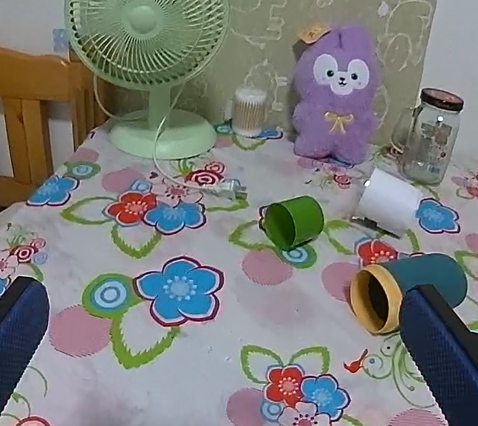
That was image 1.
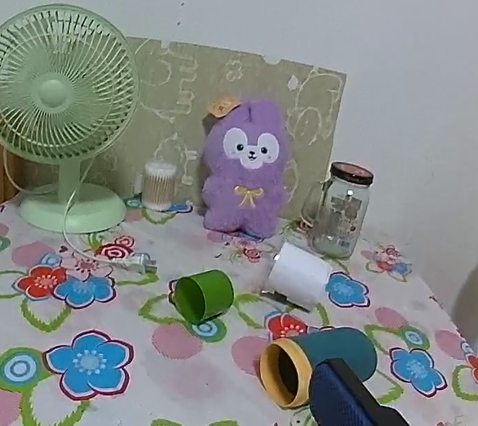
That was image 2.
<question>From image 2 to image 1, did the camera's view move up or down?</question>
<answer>Down.</answer>
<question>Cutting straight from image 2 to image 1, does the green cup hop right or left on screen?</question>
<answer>Right.</answer>
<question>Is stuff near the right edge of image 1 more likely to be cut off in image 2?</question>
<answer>No.</answer>
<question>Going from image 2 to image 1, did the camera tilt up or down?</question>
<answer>Down.</answer>
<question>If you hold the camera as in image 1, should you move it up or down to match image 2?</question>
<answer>Up.</answer>
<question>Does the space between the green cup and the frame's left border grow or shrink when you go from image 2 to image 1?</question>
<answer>Grow.</answer>
